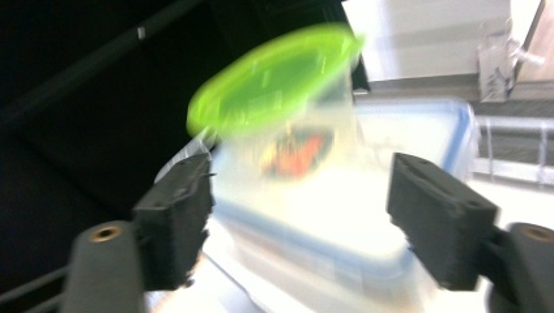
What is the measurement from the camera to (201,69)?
125.7 centimetres

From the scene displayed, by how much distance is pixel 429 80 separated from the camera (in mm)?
1573

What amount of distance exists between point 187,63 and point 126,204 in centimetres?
64.8

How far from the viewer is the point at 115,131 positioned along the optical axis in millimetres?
1097

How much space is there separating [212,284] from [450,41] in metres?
1.508

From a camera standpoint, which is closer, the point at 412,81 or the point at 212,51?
the point at 212,51

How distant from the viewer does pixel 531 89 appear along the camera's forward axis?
1243 millimetres

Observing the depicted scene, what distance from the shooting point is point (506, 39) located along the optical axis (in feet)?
3.997

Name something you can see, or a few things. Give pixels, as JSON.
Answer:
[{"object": "cup", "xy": [288, 111]}, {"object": "box", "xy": [365, 215]}]

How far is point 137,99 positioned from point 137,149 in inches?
7.94

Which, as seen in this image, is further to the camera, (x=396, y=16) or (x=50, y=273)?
(x=396, y=16)

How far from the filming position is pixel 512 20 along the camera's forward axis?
118.2cm

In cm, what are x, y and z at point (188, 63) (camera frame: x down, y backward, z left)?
(-39.9, -121.5, 37.6)

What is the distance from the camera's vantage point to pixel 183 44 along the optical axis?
3.872 ft

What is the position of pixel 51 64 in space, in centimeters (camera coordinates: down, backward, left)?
(-30.0, -92.1, 73.5)

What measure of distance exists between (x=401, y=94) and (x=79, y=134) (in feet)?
5.154

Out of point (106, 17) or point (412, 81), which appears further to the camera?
point (412, 81)

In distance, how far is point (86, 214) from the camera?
108.9 cm
